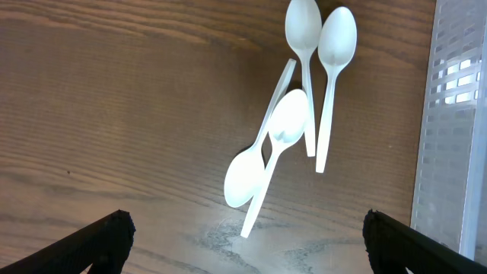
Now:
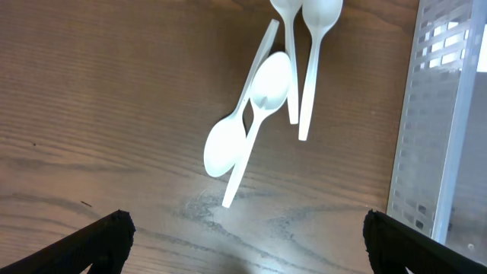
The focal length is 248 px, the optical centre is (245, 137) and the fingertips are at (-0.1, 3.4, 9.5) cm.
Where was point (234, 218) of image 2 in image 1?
[252, 249]
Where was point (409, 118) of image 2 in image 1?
[427, 152]
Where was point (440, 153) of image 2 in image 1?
[461, 190]
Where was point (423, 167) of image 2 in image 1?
[443, 203]
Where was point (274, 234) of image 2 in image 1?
[292, 267]
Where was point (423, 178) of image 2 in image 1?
[444, 215]
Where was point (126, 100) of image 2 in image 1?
[153, 133]
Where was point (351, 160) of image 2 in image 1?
[369, 192]
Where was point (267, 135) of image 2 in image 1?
[286, 167]
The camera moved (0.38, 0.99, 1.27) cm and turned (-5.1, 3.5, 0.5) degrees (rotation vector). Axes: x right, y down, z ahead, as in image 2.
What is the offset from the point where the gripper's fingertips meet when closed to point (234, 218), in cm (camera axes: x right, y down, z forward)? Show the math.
In image 1: (252, 249)
Lens distortion: small
Corrected for the turn = (252, 249) rotated by (5.1, -3.5, -0.5) degrees = (238, 223)
Parallax in y = 223 − 218 = 5 px, too small to triangulate
Depth ≈ 26.7 cm
Right of the camera = (x − centre x) × depth ÷ focal length = (234 − 245) × 26.7 ÷ 248 = -1.2 cm
Down from the camera = (y − centre y) × depth ÷ focal length = (218 − 137) × 26.7 ÷ 248 = 8.7 cm
From the fingertips = (right, down, depth) − fingertips = (-1.2, 8.7, 26.7) − (-0.1, 3.4, 9.5) = (-1.1, 5.3, 17.2) cm
Is that point where the fingertips would close? no
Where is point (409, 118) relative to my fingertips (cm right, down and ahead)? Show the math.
In image 1: (427, 152)
Lens distortion: small, but there's too little parallax to triangulate reliably
Depth ≈ 23.1 cm
Right of the camera ≈ 15.5 cm
Down from the camera ≈ -1.8 cm
From the fingertips = (right, down, depth) − fingertips = (15.5, -1.8, 23.1) − (-0.1, 3.4, 9.5) = (15.6, -5.2, 13.6) cm
Is that point where the fingertips would close? no
